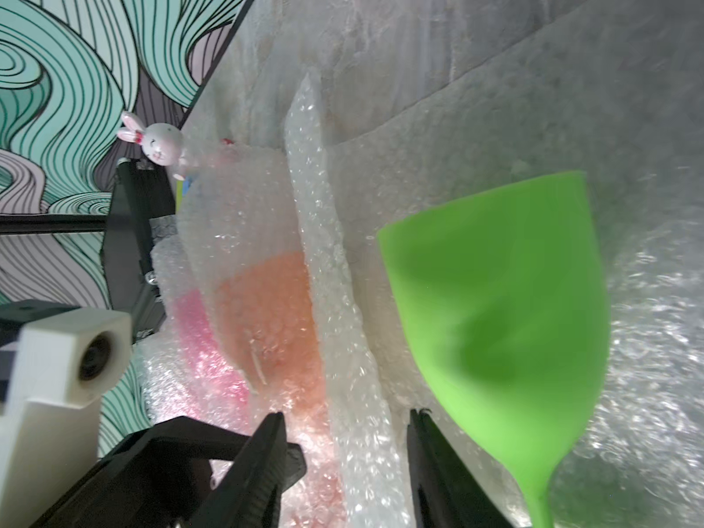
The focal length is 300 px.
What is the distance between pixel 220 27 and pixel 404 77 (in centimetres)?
31.2

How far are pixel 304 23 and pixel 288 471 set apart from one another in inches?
12.04

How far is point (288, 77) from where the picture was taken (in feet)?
0.871

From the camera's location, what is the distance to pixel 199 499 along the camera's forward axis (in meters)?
0.163

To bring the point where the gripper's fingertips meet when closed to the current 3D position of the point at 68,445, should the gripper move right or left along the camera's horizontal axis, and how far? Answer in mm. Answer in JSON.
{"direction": "left", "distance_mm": 118}

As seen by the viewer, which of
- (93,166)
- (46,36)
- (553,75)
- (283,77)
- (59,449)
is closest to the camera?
(59,449)

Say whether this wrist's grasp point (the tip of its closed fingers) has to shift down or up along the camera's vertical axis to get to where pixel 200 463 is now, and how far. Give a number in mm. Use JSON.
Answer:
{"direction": "down", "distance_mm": 57}

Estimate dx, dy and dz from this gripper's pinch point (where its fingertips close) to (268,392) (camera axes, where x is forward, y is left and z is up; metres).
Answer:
(0.106, 0.054, -0.032)

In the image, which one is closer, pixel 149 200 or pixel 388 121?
pixel 388 121

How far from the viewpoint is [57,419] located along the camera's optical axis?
11.5 centimetres

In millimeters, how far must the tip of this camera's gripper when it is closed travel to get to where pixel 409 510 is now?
101

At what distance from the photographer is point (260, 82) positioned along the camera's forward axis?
0.971ft

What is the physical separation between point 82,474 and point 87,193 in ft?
2.159

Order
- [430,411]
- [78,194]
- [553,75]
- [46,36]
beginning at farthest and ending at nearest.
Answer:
[78,194]
[46,36]
[430,411]
[553,75]

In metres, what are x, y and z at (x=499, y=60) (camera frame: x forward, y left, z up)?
(0.159, -0.077, 0.100)

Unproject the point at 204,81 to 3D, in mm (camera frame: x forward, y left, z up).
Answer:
(399, 206, 236)

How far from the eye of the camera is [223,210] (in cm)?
20.2

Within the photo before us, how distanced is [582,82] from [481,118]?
0.043 meters

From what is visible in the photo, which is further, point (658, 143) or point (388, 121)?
point (388, 121)

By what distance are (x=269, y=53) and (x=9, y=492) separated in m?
0.326

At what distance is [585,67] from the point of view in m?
0.138

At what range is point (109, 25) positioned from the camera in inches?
12.78

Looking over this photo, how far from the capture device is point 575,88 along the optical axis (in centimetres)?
14.1

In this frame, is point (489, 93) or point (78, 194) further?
point (78, 194)

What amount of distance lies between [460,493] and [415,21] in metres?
0.225

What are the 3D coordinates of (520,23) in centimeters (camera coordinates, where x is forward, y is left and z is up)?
(15.3, -8.4, 11.3)

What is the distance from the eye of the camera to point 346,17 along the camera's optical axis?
220 mm
